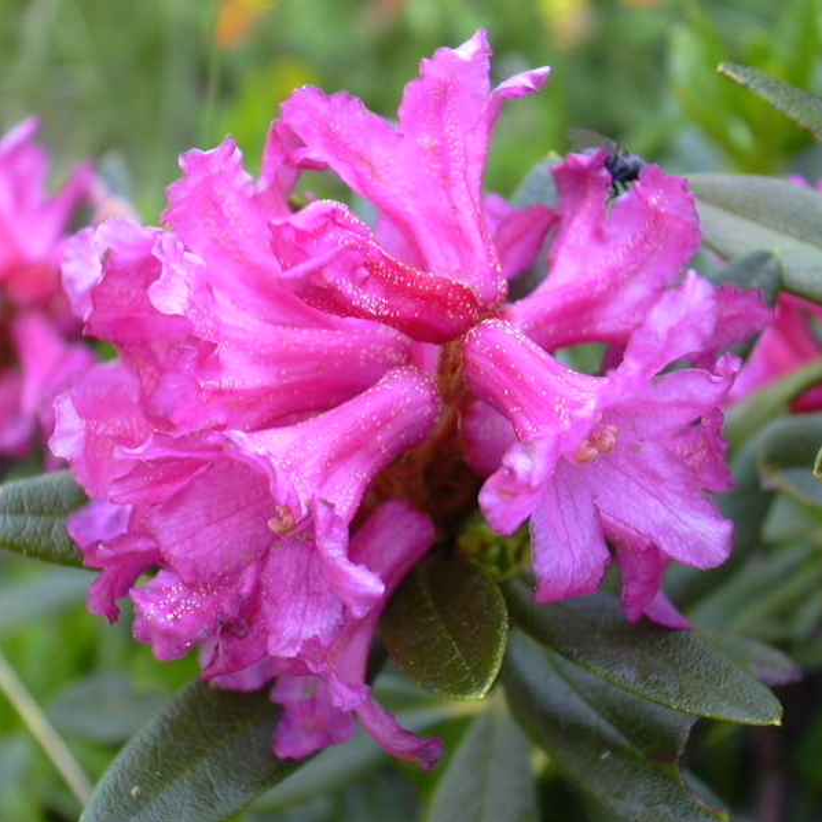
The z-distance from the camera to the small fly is 13.1 cm.
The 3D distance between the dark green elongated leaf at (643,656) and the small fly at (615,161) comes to 3.7 cm.
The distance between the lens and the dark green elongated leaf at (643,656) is 12.3 cm.
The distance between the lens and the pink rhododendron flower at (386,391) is 12.1 cm.
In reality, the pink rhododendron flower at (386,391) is 5.0 cm wide.
